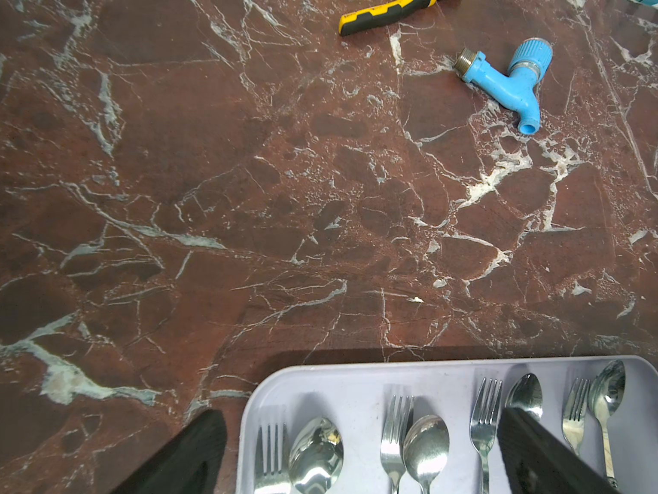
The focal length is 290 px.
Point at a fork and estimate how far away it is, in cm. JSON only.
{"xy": [272, 480], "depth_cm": 19.3}
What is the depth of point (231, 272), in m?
0.22
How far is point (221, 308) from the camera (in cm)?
21.4
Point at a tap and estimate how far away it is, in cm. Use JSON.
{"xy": [509, 88], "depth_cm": 30.1}
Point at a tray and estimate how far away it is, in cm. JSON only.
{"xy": [343, 393], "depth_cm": 21.8}
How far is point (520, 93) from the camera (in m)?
0.30
